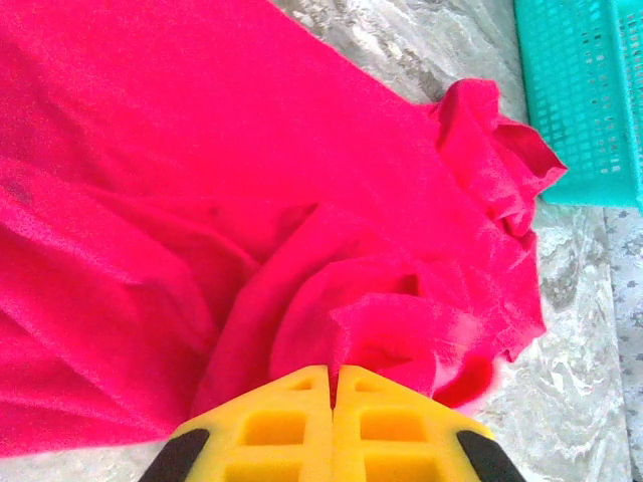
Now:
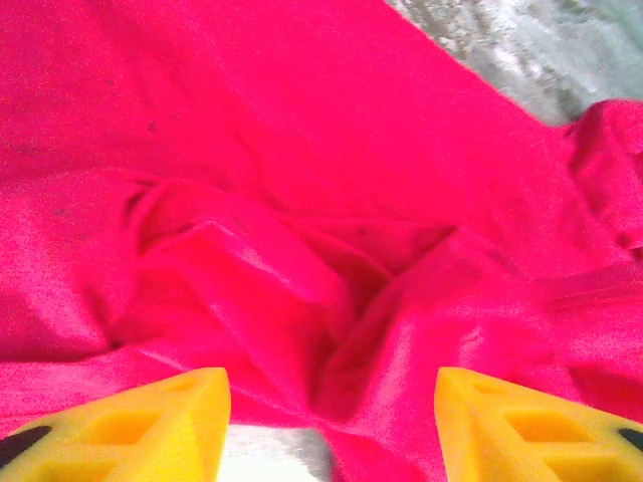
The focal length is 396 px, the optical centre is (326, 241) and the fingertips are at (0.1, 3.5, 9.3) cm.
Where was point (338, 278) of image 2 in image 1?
[177, 260]
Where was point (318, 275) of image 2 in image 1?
[145, 256]
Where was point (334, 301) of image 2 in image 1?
[171, 286]
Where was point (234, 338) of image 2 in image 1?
[39, 341]
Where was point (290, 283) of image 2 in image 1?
[102, 262]
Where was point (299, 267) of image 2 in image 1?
[116, 247]
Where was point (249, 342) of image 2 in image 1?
[59, 347]
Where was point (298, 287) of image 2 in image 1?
[115, 267]
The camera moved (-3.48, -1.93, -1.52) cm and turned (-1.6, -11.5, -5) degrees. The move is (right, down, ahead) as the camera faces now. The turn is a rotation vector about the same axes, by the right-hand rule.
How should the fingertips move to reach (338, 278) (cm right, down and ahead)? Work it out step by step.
In image 1: (177, 260)
Lens distortion: small
Corrected for the turn = (177, 260) rotated by (1.6, 11.5, 5) degrees = (262, 239)
Shift in x = 262 − 338 = -76 px
Pixels from centre = 262 − 326 = -64 px
Depth = (focal length × move right − pixels from centre × move ahead) / shift = (396 × (-3.48) − (-64) × (-1.52)) / (-76) = (-1378.08 − 97.28) / (-76) = -1475.36 / (-76) = 19.4 cm
Right of the camera = (x − centre x) × depth / focal length = (338 − 326) × 19.4 / 396 = 0.6 cm
Down from the camera = (y − centre y) × depth / focal length = (278 − 241) × 19.4 / 396 = 1.8 cm
Offset = (right, down, depth) − fingertips = (0.6, 1.8, 19.4) − (0.1, 3.5, 9.3) = (0.5, -1.7, 10.1) cm
Between the fingers? no
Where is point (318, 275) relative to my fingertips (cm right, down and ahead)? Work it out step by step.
In image 1: (145, 256)
Lens distortion: small
Corrected for the turn = (145, 256) rotated by (1.6, 11.5, 5) degrees = (234, 233)
Shift in x = 234 − 318 = -84 px
Pixels from centre = 234 − 326 = -92 px
Depth = (focal length × move right − pixels from centre × move ahead) / shift = (396 × (-3.48) − (-92) × (-1.52)) / (-84) = (-1378.08 − 139.84) / (-84) = -1517.92 / (-84) = 18.1 cm
Right of the camera = (x − centre x) × depth / focal length = (318 − 326) × 18.1 / 396 = -0.4 cm
Down from the camera = (y − centre y) × depth / focal length = (275 − 241) × 18.1 / 396 = 1.6 cm
Offset = (right, down, depth) − fingertips = (-0.4, 1.6, 18.1) − (0.1, 3.5, 9.3) = (-0.5, -1.9, 8.8) cm
Between the fingers? no
